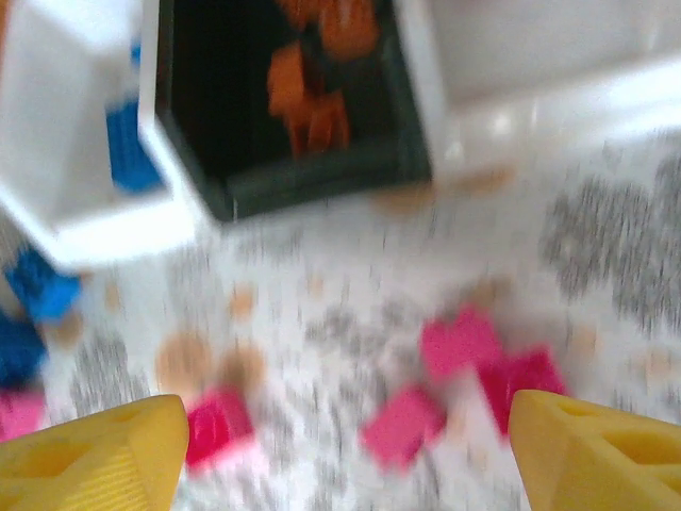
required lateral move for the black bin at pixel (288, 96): left
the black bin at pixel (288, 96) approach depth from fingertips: 176 millimetres
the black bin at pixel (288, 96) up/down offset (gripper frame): up 54 millimetres
